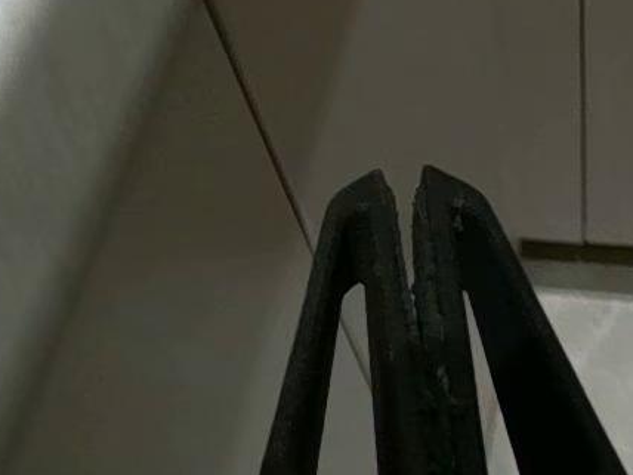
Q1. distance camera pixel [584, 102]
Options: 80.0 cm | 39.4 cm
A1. 80.0 cm

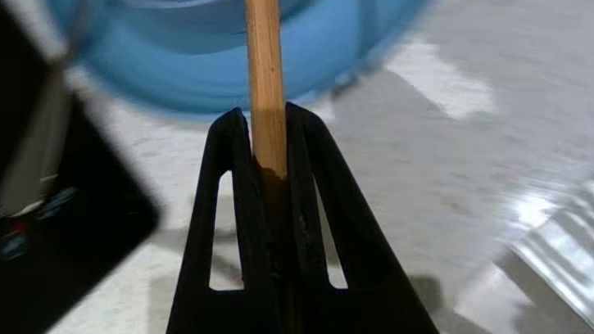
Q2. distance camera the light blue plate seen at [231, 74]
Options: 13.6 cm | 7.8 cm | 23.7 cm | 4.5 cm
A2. 23.7 cm

